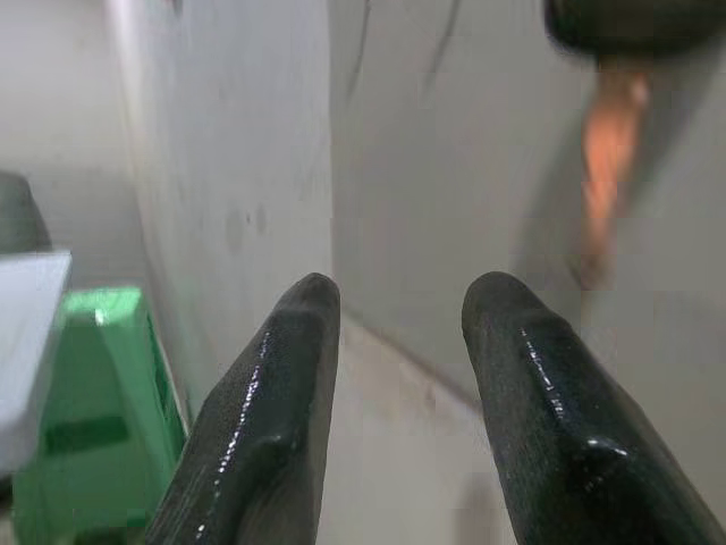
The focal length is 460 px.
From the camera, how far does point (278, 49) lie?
0.334 m

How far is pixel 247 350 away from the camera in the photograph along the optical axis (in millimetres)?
71

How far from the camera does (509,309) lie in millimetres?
80

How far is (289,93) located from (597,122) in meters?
0.252

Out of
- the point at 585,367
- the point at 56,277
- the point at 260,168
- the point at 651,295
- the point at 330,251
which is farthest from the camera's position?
the point at 56,277

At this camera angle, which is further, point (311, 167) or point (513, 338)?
point (311, 167)

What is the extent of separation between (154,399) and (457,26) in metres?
0.977

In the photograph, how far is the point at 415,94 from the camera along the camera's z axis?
197 millimetres

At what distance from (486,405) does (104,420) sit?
1.016 m

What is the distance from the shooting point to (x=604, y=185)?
125mm

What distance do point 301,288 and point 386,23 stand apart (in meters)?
0.165

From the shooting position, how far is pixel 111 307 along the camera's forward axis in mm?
912

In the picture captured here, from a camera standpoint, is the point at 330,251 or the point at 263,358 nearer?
the point at 263,358

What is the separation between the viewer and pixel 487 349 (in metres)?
0.083

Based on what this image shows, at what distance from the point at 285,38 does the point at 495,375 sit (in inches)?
12.19

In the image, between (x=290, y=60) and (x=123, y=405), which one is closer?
(x=290, y=60)

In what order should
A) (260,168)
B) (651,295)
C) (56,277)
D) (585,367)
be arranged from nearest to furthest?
(585,367), (651,295), (260,168), (56,277)

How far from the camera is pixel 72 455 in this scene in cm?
90.6

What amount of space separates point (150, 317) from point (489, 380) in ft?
3.355

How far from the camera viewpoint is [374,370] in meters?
0.283

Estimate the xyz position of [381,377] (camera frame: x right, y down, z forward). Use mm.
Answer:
(12, 65, 275)

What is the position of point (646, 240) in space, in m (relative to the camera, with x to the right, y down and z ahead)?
(0.074, -0.007, 0.120)

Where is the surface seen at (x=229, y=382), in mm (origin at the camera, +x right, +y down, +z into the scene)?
(-19, 16, 65)
